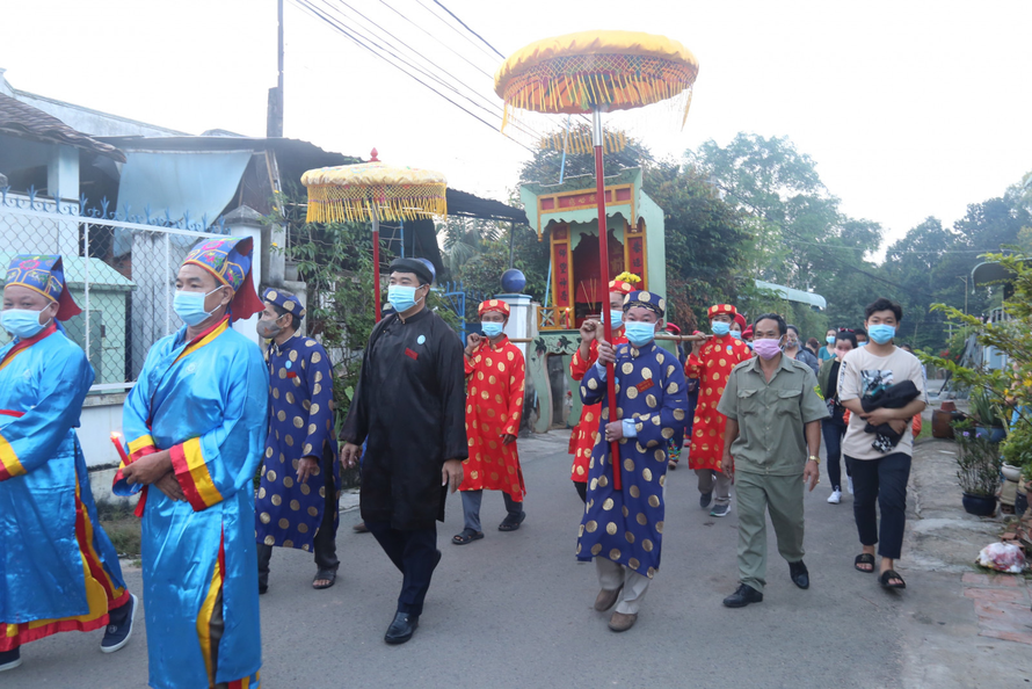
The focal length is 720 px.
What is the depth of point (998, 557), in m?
4.633
